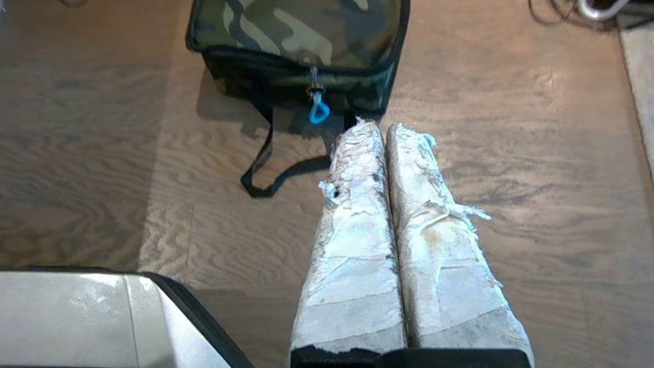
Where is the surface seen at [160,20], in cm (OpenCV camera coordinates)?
(-32.2, -31.7, 85.5)

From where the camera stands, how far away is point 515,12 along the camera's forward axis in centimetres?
80.8

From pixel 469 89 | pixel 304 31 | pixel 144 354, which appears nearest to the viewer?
pixel 144 354

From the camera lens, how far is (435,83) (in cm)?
78.0

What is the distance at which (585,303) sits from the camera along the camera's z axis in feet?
2.174

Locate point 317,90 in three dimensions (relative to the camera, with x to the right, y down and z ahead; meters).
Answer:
(-0.014, -0.137, 0.650)

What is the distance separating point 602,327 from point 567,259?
0.108 metres

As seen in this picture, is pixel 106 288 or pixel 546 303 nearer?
pixel 106 288

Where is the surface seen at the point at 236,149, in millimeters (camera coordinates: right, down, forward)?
(-155, -59, 771)

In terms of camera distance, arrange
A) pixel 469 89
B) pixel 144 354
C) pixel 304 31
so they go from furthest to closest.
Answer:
pixel 469 89 → pixel 304 31 → pixel 144 354

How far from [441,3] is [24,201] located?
82.3cm

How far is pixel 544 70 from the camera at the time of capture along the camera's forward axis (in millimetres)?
772

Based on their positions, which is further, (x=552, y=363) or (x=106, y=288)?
(x=552, y=363)

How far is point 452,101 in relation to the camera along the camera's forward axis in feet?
2.520

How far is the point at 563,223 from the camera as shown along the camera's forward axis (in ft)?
2.288

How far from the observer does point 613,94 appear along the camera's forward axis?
29.61 inches

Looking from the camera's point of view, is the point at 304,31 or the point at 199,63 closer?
the point at 304,31

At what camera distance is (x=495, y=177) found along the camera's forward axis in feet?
2.380

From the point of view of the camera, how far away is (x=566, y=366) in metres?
0.642

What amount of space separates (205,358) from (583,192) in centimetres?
61.9

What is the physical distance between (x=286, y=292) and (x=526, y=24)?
64.7 cm

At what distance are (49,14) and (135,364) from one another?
757mm

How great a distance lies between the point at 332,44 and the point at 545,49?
42.4cm
